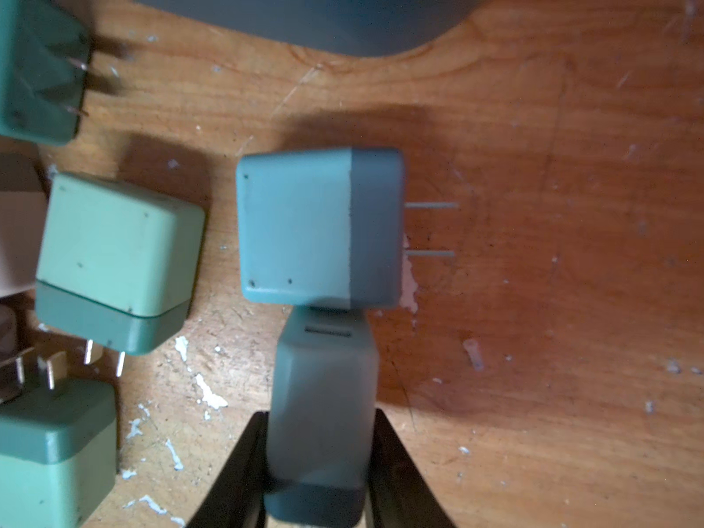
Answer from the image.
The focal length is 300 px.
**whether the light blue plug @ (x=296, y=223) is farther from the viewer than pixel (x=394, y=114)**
Nope

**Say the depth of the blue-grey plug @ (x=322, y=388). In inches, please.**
2.7 inches

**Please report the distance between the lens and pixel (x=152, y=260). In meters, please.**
0.081 meters

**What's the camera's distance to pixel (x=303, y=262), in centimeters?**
8.0 centimeters

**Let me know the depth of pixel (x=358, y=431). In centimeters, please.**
7.1 centimeters

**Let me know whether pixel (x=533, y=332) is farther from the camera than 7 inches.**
Nope

